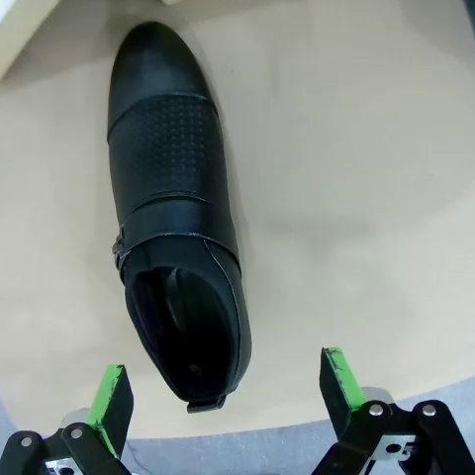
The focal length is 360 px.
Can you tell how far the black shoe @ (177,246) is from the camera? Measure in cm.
18.8 cm or so.
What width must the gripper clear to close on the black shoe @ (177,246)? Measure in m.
It's about 0.068 m across.
